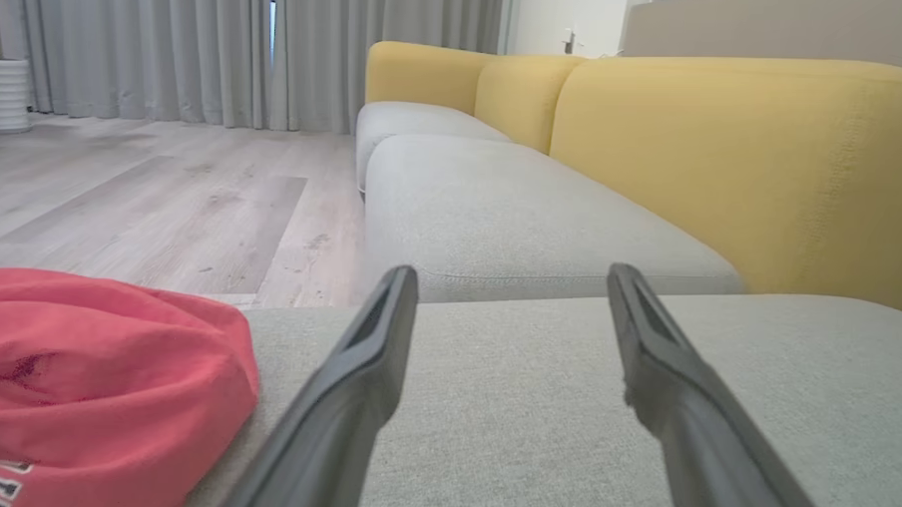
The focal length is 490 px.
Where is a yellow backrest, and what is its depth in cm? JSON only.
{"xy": [794, 156], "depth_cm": 75.5}
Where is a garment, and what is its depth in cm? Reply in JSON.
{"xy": [63, 382], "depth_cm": 17.0}
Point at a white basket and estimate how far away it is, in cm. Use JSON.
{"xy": [5, 73], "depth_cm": 221.9}
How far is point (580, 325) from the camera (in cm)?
43.2
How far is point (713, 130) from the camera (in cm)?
92.7
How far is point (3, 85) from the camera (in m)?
2.23
